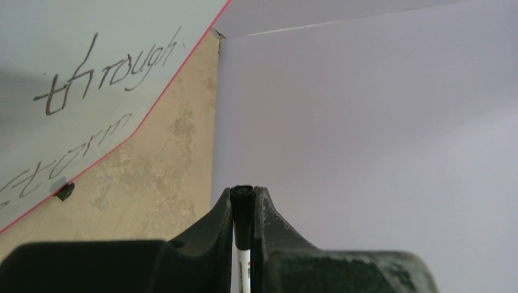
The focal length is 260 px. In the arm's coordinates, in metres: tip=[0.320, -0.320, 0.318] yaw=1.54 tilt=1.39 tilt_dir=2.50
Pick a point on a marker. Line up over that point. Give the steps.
Marker: pixel (242, 192)
Going straight down, the gripper lands at: (18, 187)
Offset right in the image ≈ -0.016 m, after correcting for the viewing angle (in raw pixels, the point is right of the landing spot)
Offset up in the image ≈ 0.001 m
Image right, in the arm's axes = (cos(yaw), sin(yaw)) = (cos(1.54), sin(1.54)) = (0.031, 1.000)
Image up, in the arm's axes = (-sin(yaw), cos(yaw)) = (-1.000, 0.031)
Move = offset right · image right + offset up · image up = -0.016 · (0.031, 1.000) + 0.001 · (-1.000, 0.031) = (-0.001, -0.016) m
Goal = tip + move = (0.320, -0.320) + (-0.001, -0.016) = (0.319, -0.336) m
Distance to move = √((-0.001)² + (-0.016)²) = 0.016 m
Lined up before moving (within 0.02 m)? 0.016 < 0.02, so yes
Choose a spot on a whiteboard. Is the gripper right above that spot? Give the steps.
Whiteboard: pixel (94, 55)
Going straight down, the gripper lands at: (18, 187)
Offset right in the image ≈ -0.031 m, after correcting for the viewing angle (in raw pixels, the point is right of the landing spot)
Offset up in the image ≈ 0.079 m
Image right, in the arm's axes = (cos(yaw), sin(yaw)) = (cos(1.54), sin(1.54)) = (0.031, 1.000)
Image up, in the arm's axes = (-sin(yaw), cos(yaw)) = (-1.000, 0.031)
Move = offset right · image right + offset up · image up = -0.031 · (0.031, 1.000) + 0.079 · (-1.000, 0.031) = (-0.080, -0.029) m
Goal = tip + move = (0.320, -0.320) + (-0.080, -0.029) = (0.240, -0.349) m
Distance to move = √((-0.080)² + (-0.029)²) = 0.085 m
Lined up (within 0.02 m)? 0.085 ≥ 0.02, so no
